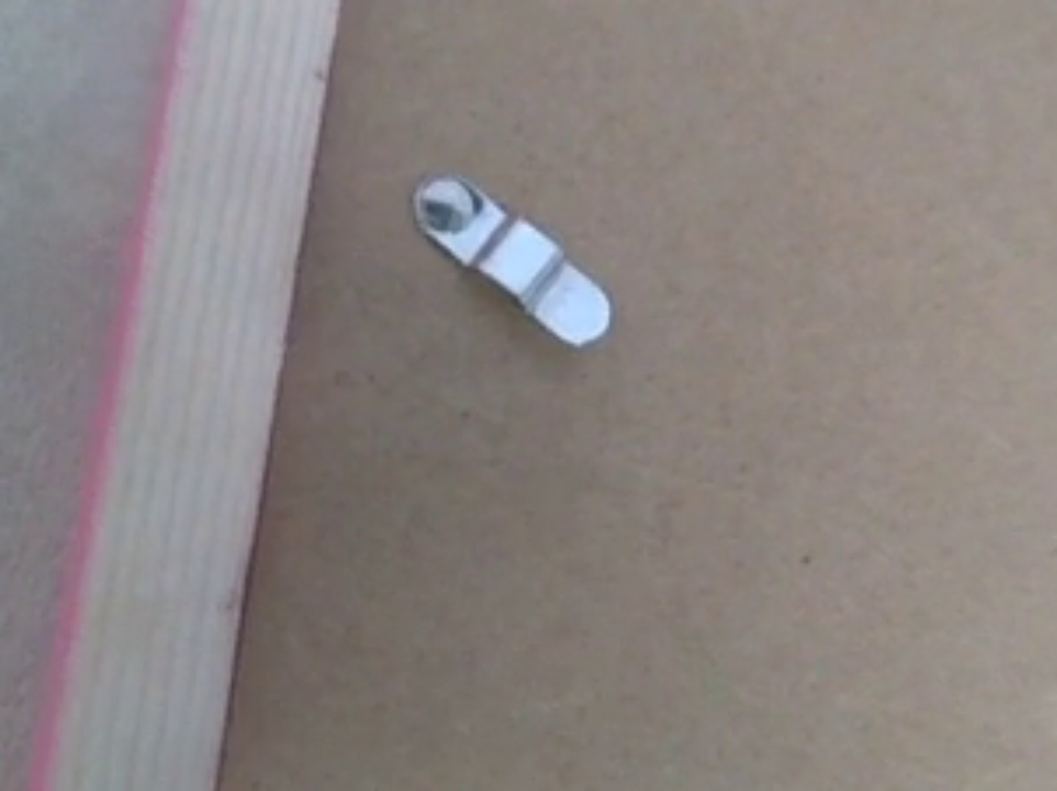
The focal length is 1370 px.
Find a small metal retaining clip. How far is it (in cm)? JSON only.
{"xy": [456, 215], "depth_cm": 15.5}
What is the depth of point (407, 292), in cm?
15.2
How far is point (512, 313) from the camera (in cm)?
15.6
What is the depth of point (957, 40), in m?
0.187
